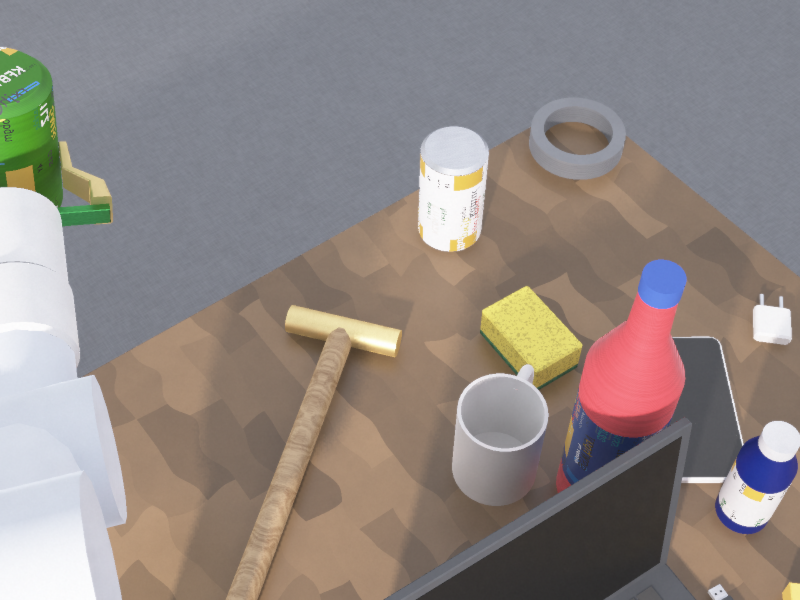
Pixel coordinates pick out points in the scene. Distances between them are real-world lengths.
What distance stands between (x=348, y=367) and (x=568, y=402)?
211 mm

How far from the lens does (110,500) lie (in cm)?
57.8

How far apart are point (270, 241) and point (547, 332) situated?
106.4 centimetres

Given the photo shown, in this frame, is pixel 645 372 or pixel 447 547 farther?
pixel 447 547

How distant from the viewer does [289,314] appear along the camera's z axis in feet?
3.580

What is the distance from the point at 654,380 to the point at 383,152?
1.423 metres

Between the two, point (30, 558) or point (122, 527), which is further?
point (122, 527)

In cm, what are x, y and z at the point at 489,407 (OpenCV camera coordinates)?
(7.9, 9.5, 100.5)

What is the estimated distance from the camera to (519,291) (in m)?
1.095

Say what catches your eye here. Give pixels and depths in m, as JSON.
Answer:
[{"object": "bottle", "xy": [759, 478], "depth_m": 0.915}]

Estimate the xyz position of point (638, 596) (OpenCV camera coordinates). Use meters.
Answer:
(0.197, 0.245, 0.936)

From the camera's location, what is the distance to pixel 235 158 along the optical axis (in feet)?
7.145

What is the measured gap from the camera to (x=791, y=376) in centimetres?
108.4

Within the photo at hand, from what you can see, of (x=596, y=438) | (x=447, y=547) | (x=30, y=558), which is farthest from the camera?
(x=447, y=547)

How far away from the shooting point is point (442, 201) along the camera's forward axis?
1109 millimetres

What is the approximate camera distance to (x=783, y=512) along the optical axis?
998 mm

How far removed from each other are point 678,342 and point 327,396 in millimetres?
344

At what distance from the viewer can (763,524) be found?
3.203 feet
